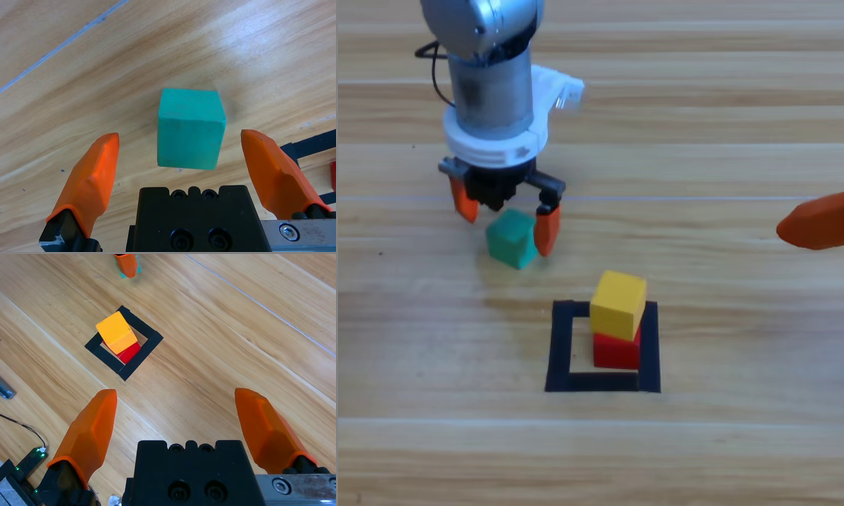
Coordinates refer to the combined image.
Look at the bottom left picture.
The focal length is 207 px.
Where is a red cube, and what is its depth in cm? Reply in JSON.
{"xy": [128, 350], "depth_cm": 32.7}
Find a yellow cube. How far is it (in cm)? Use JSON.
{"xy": [116, 331], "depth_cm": 28.3}
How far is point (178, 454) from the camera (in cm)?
7.8
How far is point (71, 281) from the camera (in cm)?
39.4
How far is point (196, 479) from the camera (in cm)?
6.9
